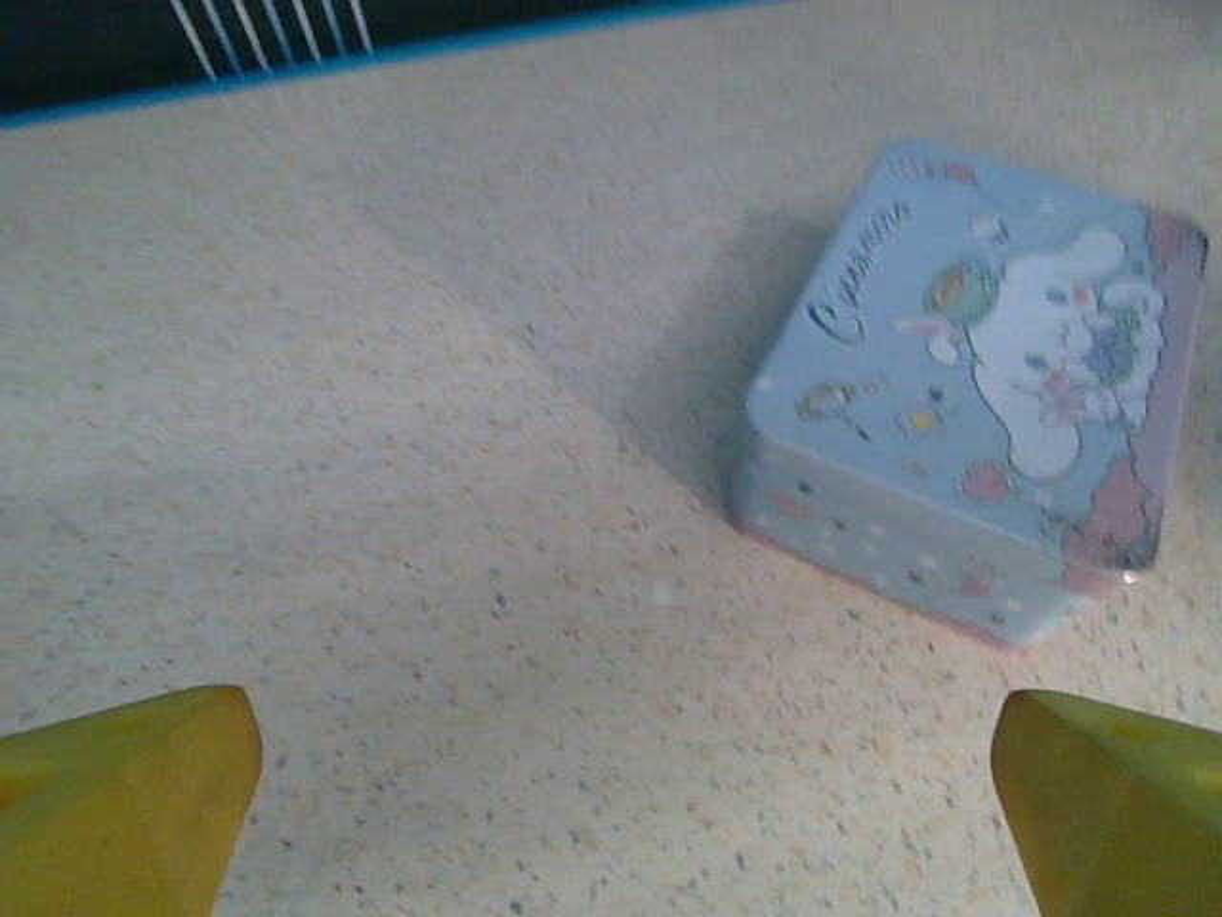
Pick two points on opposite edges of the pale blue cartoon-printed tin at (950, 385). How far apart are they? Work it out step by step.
Real size ≈ 12.7 cm
Opposite edges: (783, 332), (1172, 456)
Size in pixels = sqrt((1172 - 783)^2 + (456 - 332)^2) = 408 px
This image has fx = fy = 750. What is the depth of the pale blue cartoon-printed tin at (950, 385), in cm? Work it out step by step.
Distance = focal length * real size / size in pixels = 750 * 12.7 / 408 = 23.3 cm
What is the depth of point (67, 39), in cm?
48.5
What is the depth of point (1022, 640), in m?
0.26
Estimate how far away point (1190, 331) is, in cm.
25.8
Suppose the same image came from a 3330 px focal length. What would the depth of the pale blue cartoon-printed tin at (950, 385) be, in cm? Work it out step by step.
Distance = focal length * real size / size in pixels = 3330 * 12.7 / 408 = 103.7 cm
